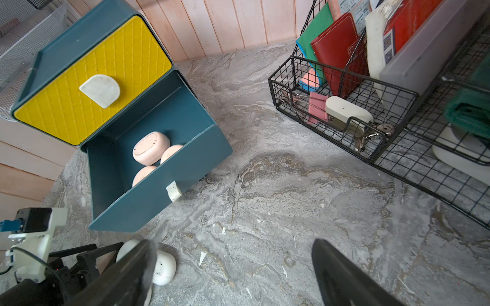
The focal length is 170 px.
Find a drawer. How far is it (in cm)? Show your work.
Location: (128, 56)
Endpoints: (42, 131), (156, 39)
Span in pixels = √((156 - 42)² + (131 - 39)²) = 146 px
Physical span ≈ 18.1 cm
Depth = focal length · physical span / span in pixels = 170 · 18.1 / 146 = 21.1 cm
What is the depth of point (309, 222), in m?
0.24
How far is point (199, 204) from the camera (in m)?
0.32
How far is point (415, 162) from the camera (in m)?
0.23
